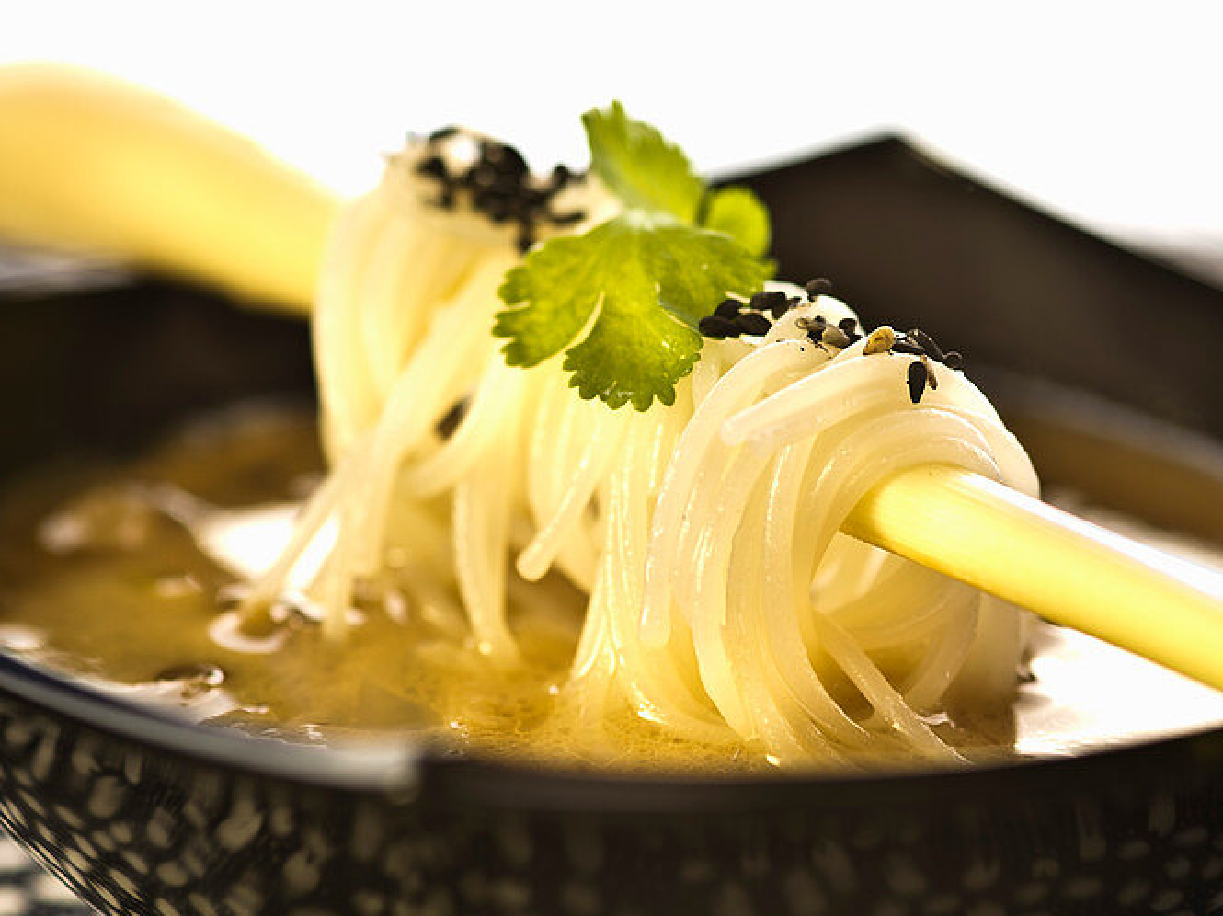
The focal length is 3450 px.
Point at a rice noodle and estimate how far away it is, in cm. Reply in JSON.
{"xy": [640, 495], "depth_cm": 37.9}
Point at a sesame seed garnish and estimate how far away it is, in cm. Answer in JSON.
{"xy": [493, 181], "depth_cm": 43.0}
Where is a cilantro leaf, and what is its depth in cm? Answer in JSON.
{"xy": [635, 271], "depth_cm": 38.4}
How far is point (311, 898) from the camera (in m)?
0.34
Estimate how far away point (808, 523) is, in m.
0.36
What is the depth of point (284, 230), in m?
0.47
